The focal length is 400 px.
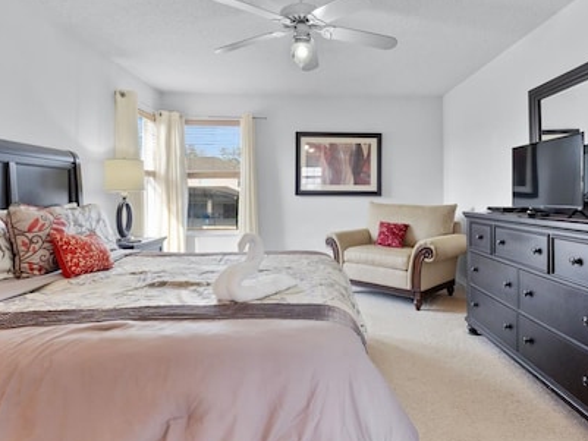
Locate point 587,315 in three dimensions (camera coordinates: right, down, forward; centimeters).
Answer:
(140, 45, 181)

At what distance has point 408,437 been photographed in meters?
1.19

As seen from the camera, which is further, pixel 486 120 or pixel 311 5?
pixel 486 120

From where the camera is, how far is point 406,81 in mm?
4426

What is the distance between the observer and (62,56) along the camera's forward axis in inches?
124

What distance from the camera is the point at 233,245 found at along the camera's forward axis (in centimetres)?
536

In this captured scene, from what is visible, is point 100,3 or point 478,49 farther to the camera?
point 478,49

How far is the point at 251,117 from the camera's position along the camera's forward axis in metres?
5.13

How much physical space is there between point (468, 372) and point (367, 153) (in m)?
3.34

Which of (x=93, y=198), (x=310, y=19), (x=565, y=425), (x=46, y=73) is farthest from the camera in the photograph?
(x=93, y=198)

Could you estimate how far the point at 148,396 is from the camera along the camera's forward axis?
1.13 metres

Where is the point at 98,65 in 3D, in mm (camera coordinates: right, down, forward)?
(-1760, -1434, 3662)

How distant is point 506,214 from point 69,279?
2588mm

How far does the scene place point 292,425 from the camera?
1130 mm

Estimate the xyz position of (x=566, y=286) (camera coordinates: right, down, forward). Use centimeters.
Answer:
(140, 33, 195)

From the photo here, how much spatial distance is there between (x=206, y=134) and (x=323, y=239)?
2.12 meters

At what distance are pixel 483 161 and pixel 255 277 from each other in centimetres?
316

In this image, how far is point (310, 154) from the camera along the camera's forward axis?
5264 millimetres

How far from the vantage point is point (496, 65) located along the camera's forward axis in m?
3.62

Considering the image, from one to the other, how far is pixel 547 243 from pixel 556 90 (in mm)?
1265

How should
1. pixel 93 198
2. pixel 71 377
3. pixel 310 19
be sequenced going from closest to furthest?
pixel 71 377
pixel 310 19
pixel 93 198

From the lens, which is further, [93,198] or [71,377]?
[93,198]

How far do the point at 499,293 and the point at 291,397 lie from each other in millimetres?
2087
